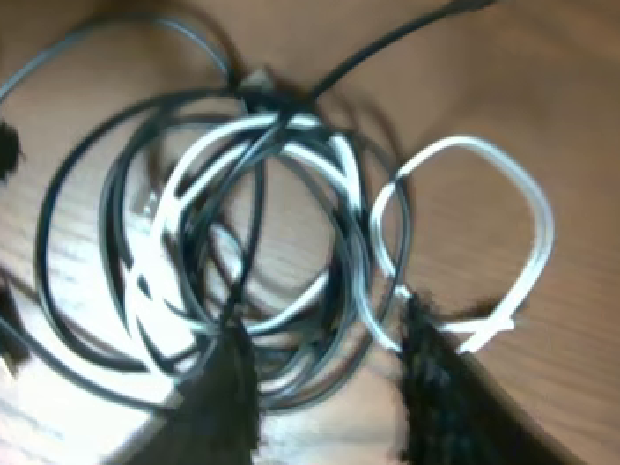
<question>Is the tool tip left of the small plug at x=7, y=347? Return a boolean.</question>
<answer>false</answer>
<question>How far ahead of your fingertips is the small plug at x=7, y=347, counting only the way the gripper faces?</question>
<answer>Projected onto the approach axis, the distance from the fingertips to the small plug at x=7, y=347 comes to 14.3 centimetres.</answer>
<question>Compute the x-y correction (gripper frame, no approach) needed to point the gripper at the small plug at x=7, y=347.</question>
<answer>Aligning the claw with the small plug at x=7, y=347 in the gripper's own frame takes 15.2 centimetres to the left and 13.0 centimetres down.</answer>
